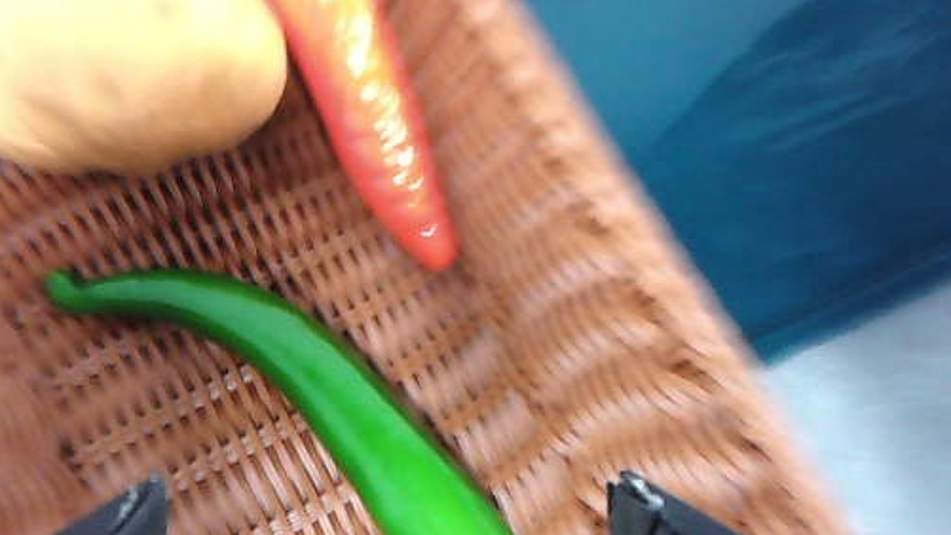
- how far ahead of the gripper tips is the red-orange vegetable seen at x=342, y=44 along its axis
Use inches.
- Approximately 5.9 in.
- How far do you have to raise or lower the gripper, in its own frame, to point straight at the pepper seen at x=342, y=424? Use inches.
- The TCP, moving up or down in gripper coordinates to center on the pepper seen at x=342, y=424, needs to go 1.3 in down.
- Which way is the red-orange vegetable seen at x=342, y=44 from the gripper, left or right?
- left
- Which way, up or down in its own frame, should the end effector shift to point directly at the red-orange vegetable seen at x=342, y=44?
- You'd move up.
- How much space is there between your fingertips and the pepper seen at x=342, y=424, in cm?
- The gap is 10.1 cm.
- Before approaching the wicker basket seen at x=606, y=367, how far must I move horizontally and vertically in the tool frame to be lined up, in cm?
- Go 6.1 cm to the right and 2.4 cm down.
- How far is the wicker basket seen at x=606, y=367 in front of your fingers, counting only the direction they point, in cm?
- Roughly 11.2 cm.
